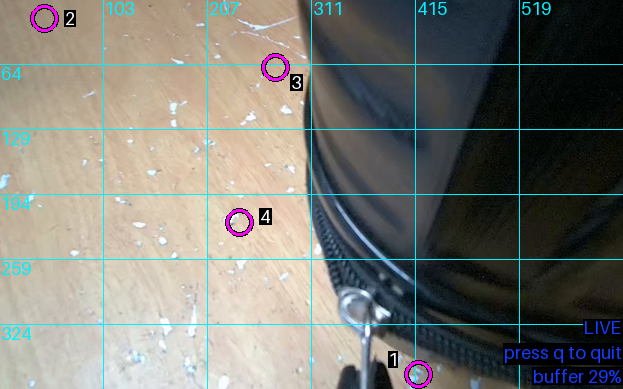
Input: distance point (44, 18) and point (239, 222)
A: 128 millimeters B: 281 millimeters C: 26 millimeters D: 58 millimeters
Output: B
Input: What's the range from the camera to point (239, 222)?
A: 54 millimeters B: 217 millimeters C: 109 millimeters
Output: B
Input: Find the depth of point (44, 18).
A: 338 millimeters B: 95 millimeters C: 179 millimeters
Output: A
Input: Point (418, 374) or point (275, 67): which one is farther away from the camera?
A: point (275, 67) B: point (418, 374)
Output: A
